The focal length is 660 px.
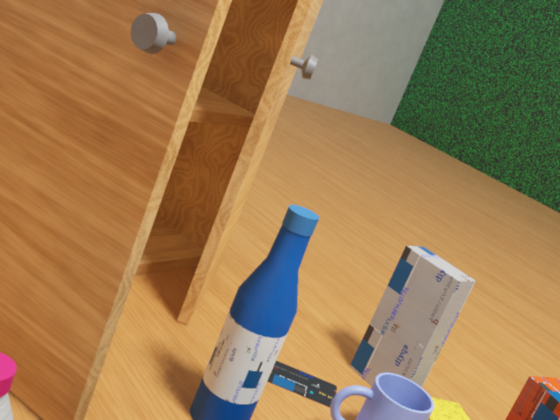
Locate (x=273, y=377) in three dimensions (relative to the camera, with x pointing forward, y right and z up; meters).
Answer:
(0.777, -0.008, -0.195)

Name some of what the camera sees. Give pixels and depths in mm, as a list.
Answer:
- card [302,383]: 788 mm
- bottle [255,326]: 607 mm
- box [412,318]: 808 mm

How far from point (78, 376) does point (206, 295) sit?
37.1 cm

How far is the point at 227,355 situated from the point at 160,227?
1.476 feet

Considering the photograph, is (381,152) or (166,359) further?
(381,152)

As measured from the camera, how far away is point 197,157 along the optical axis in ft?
3.334

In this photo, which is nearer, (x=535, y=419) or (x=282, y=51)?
(x=535, y=419)

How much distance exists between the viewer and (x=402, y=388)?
28.74 inches

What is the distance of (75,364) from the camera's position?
54.9 centimetres

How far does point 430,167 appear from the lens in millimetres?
2904

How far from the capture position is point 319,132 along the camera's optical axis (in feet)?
8.635

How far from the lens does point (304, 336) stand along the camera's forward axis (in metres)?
0.907

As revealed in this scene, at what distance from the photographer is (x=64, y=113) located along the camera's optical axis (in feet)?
1.764

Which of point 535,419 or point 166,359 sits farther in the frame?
point 166,359

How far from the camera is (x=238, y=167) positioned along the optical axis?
29.85 inches

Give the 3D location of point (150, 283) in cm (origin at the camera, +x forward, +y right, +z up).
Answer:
(88.7, -17.0, -9.7)

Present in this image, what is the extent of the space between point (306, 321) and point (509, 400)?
0.321m

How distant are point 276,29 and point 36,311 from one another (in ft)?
1.750
